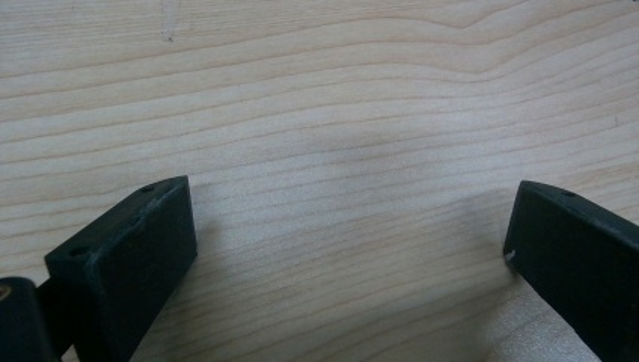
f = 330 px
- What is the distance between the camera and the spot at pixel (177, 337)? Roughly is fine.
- I'd estimate 11cm.
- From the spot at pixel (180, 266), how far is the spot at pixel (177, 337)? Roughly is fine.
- Around 4cm, point to point.
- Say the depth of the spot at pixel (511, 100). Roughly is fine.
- Looks like 14cm.
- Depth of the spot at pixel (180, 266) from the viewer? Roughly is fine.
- 8cm from the camera.
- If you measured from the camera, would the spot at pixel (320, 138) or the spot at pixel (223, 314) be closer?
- The spot at pixel (223, 314), I think.
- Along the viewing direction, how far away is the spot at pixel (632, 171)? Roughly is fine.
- The camera is 14cm from the spot at pixel (632, 171).
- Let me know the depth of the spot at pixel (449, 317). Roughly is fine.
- About 12cm from the camera.
